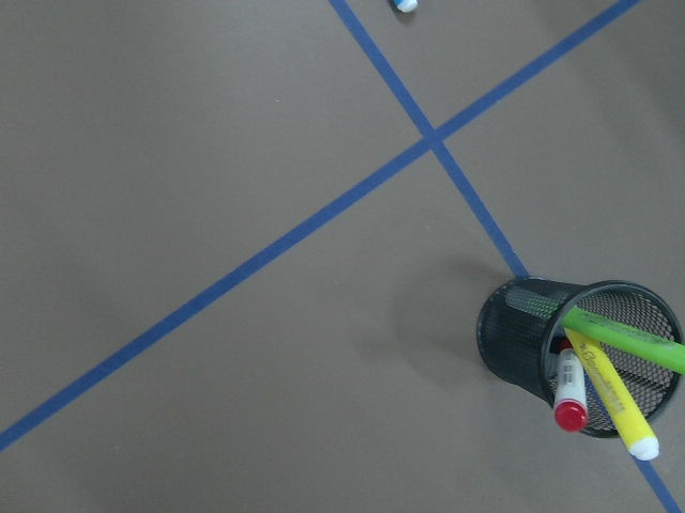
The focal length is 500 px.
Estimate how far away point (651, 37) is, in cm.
38.8
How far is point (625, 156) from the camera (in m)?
0.39
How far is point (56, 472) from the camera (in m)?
0.33
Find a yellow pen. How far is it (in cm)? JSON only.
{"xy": [638, 437], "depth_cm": 25.6}
